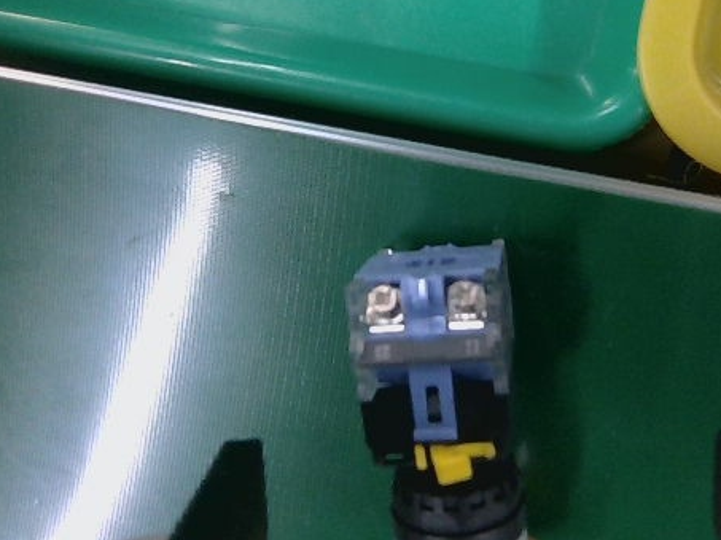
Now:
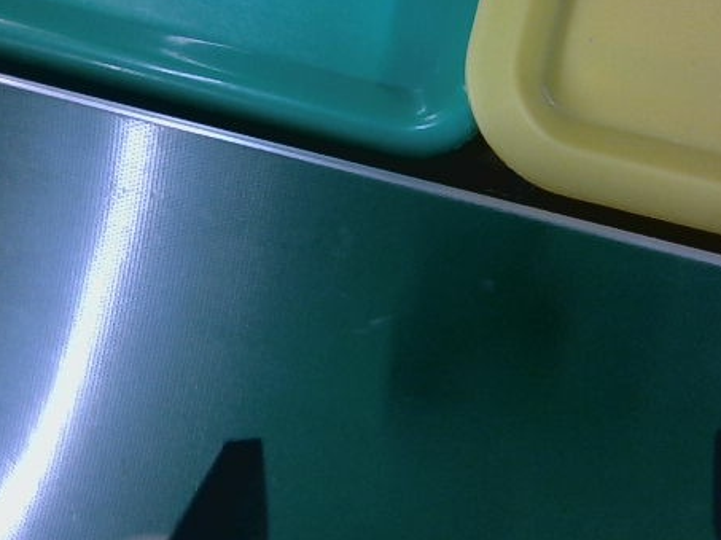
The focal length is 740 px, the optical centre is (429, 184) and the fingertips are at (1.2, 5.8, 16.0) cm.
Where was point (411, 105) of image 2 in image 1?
[577, 95]
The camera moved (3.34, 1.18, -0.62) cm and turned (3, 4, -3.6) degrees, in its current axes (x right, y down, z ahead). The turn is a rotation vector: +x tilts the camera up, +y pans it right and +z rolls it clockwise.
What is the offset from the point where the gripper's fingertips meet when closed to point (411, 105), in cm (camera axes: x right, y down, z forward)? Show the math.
Match in image 1: (577, 95)
Lens distortion: small
Corrected for the turn = (577, 95) rotated by (-3, -4, 3.6) degrees = (527, 143)
Parallax in x = 527 - 411 = 116 px
Pixels from centre = 527 - 429 = 98 px
Depth = (focal length * move right - pixels from centre * move ahead) / parallax = (740 * 3.34 - 98 * (-0.62)) / 116 = (2471.6 - (-60.76)) / 116 = 2532.36 / 116 = 21.8 cm
Right of the camera = (x - centre x) * depth / focal length = (411 - 429) * 21.8 / 740 = -0.5 cm
Down from the camera = (y - centre y) * depth / focal length = (105 - 184) * 21.8 / 740 = -2.3 cm
From the fingertips = (right, down, depth) - fingertips = (-0.5, -2.3, 21.8) - (1.2, 5.8, 16.0) = (-1.7, -8.1, 5.8) cm
Between the fingers? no
